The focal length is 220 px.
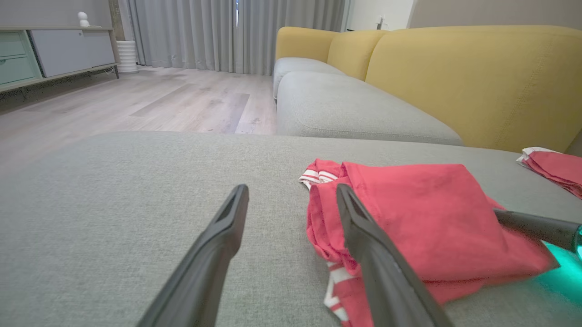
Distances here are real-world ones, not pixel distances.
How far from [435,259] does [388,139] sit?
0.534 meters

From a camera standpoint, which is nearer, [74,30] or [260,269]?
[260,269]

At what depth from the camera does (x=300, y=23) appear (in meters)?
3.066

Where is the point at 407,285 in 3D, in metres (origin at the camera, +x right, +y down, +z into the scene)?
(0.031, 0.030, 0.057)

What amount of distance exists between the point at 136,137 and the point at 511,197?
0.581 metres

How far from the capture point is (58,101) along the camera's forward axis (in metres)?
1.545

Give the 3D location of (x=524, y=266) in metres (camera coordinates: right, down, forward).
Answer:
(0.188, 0.076, 0.167)

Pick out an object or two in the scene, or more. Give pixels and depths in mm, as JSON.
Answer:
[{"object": "garment", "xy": [423, 218], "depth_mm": 179}, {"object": "cabinet", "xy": [50, 50], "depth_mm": 1505}]

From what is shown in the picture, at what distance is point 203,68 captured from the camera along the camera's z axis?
10.725 ft

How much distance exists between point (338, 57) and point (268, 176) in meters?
2.209

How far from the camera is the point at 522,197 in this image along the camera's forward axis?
29.6cm

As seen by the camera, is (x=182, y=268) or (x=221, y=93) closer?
(x=182, y=268)

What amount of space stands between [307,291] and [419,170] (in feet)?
0.502

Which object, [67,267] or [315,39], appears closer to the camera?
[67,267]

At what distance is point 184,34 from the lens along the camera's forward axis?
3.032 metres

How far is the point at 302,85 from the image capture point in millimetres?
1017

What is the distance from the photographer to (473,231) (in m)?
0.179

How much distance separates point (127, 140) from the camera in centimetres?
36.1
